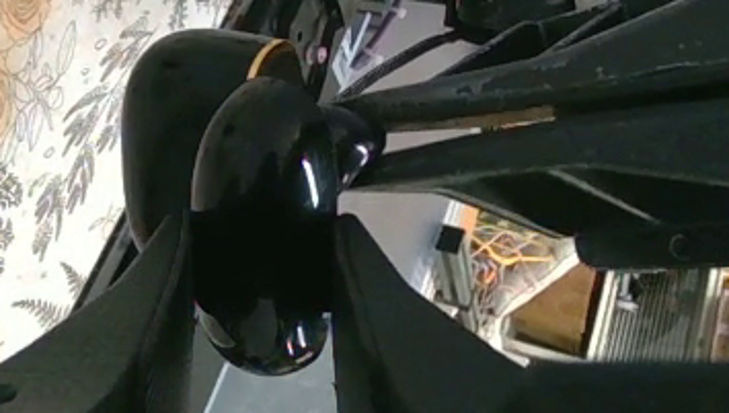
Q1. whether pixel <167, 311> is farther from the viewer than pixel <261, 1>
Yes or no?
A1. No.

Q2. What's the depth of pixel <339, 23> in this frame, in cm?
A2. 52.8 cm.

Q3. Let me know the depth of pixel <113, 227>. Report lengths in cm.
A3. 37.7 cm.

Q4. From this vantage point, how far off is pixel <629, 298>, in cm?
A4. 406.0 cm.

Q5. How far does the camera sit from pixel <5, 7>, in cm?
A5. 28.1 cm.

Q6. What's the depth to pixel <148, 284>, in cm?
A6. 10.8 cm.

Q7. What distance separates pixel <629, 298> from pixel <113, 227>, in cm?
A7. 391.1 cm.

Q8. In the actual world, pixel <5, 7> is how far from pixel <148, 284>, in cm?
A8. 21.1 cm.

